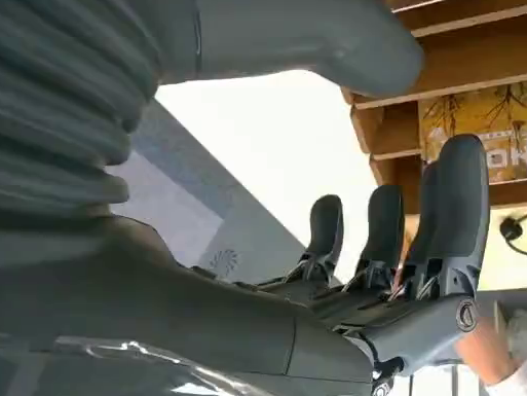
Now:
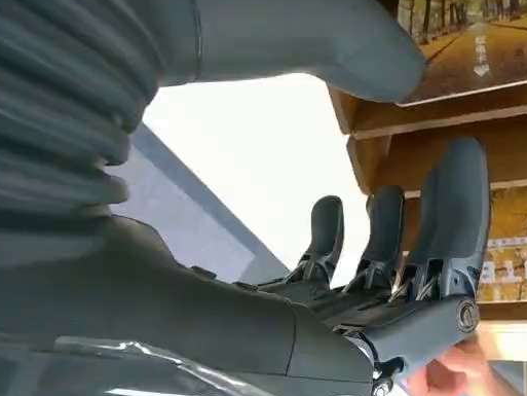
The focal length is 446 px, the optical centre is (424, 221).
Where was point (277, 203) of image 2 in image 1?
[255, 143]
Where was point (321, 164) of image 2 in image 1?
[295, 100]
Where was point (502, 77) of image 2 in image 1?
out of view
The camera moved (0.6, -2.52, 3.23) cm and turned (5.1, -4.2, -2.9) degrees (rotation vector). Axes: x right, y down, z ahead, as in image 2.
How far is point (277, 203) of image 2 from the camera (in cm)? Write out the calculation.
Match in image 1: (255, 143)
Lens distortion: small
Corrected for the turn = (255, 143) rotated by (-5.1, 4.2, 2.9) degrees = (296, 177)
Parallax in y = 177 - 203 = -26 px
Pixels from centre = 177 - 221 = -44 px
Depth = (focal length * move down - pixels from centre * move ahead) / parallax = (446 * (-2.52) - (-44) * 3.23) / (-26) = (-1123.92 - (-142.12)) / (-26) = -981.8 / (-26) = 37.8 cm
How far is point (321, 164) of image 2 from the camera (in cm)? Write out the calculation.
Match in image 1: (295, 100)
Lens distortion: small
Corrected for the turn = (295, 100) rotated by (-5.1, 4.2, 2.9) degrees = (337, 138)
Parallax in y = 138 - 164 = -26 px
Pixels from centre = 138 - 221 = -83 px
Depth = (focal length * move down - pixels from centre * move ahead) / parallax = (446 * (-2.52) - (-83) * 3.23) / (-26) = (-1123.92 - (-268.09)) / (-26) = -855.83 / (-26) = 32.9 cm
